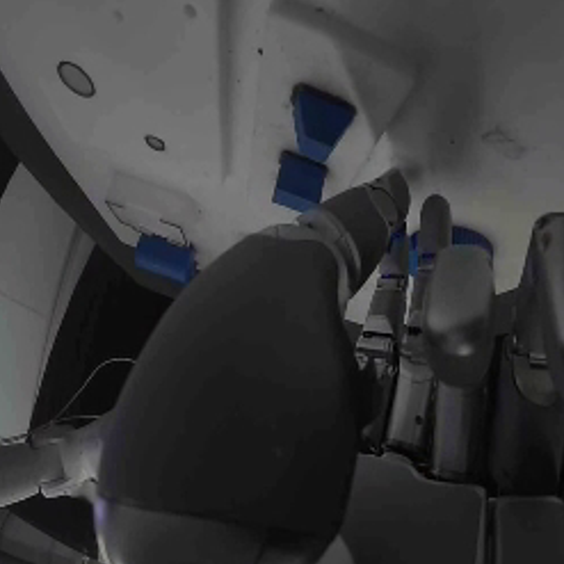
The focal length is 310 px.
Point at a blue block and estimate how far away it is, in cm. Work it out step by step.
Location: (318, 119)
Endpoints: (295, 116), (341, 136)
Apparent span = √((341 − 295)² + (136 − 116)²) = 50 px
Actual span ≈ 1.7 cm
Distance from the camera = focal length × actual span ÷ apparent span = 310 × 1.7 ÷ 50 = 10.5 cm
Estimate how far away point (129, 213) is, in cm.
22.7
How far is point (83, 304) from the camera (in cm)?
176.0
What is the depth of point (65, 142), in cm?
19.0
